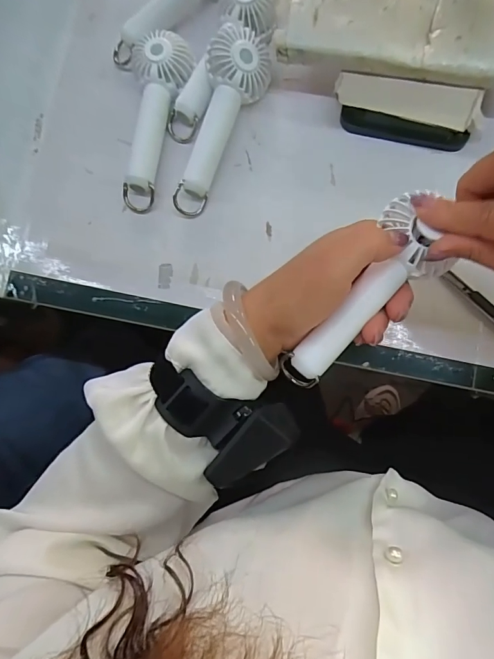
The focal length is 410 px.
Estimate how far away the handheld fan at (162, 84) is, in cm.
37.0
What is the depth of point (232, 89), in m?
0.342
